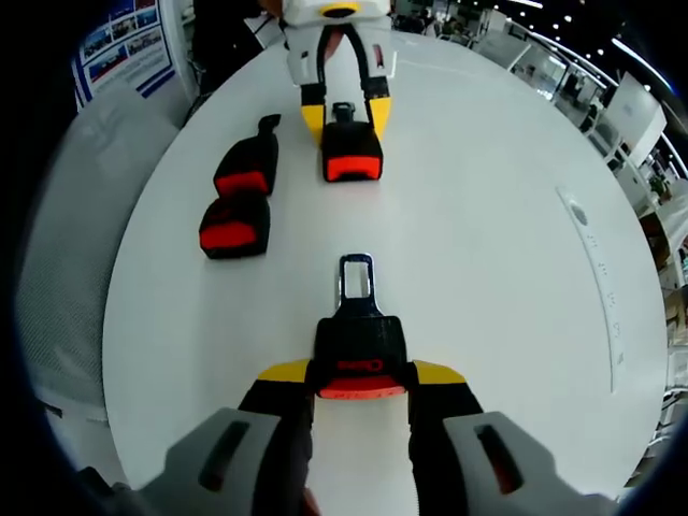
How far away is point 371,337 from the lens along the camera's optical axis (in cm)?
11.7

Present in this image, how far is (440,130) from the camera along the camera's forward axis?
0.236 m

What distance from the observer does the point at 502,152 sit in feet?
0.752

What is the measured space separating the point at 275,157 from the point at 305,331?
0.503 ft

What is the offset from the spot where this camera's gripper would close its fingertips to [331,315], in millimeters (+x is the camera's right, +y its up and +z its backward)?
(-17, 28, -17)

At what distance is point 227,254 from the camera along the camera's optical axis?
5.74 inches

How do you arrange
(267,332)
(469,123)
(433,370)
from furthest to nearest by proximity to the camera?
1. (469,123)
2. (267,332)
3. (433,370)

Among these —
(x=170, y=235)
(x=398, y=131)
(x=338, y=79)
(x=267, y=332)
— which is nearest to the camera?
(x=267, y=332)

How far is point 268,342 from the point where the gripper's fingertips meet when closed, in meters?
0.059

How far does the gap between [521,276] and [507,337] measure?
56 millimetres

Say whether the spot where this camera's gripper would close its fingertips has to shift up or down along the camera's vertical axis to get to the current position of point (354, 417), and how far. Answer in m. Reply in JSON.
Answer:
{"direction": "down", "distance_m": 0.032}

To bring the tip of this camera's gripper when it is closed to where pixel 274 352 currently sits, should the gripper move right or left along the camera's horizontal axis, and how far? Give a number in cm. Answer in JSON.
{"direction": "left", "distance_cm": 5.3}

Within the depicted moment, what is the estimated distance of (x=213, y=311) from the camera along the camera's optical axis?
0.459 ft

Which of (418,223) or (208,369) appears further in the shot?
(418,223)

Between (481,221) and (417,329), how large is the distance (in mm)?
113

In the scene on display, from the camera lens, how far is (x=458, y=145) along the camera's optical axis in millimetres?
223

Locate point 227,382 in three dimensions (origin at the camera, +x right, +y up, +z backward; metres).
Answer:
(-0.083, -0.080, -0.120)

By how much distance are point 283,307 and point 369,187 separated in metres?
0.120

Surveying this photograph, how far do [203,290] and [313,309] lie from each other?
0.290ft

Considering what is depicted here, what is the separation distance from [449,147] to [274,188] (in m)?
0.195

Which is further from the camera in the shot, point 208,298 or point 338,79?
point 338,79

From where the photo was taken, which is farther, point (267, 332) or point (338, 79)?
point (338, 79)

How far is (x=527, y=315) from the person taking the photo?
14.1 centimetres

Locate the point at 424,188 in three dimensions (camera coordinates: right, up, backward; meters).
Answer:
(0.064, 0.066, -0.189)

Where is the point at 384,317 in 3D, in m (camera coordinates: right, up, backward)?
(0.018, -0.031, -0.125)

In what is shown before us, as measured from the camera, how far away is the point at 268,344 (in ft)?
0.435

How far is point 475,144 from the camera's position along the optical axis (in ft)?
0.752
